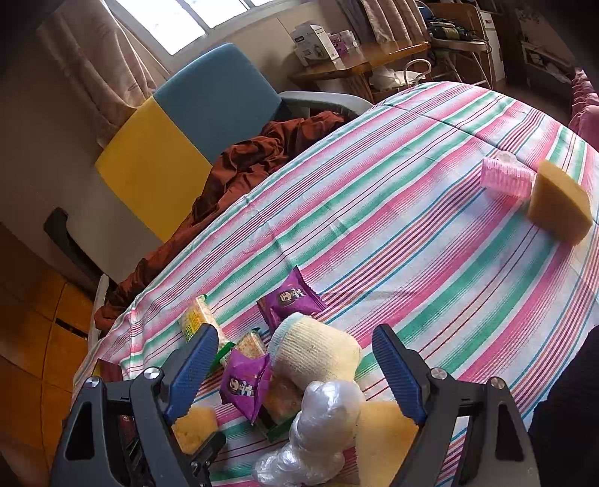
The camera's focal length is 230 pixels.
nearer the camera, pixel (485, 211) or pixel (398, 384): pixel (398, 384)
camera depth of pixel (469, 374) (m): 0.117
depth excess of pixel (236, 349) over pixel (168, 381) (m): 0.149
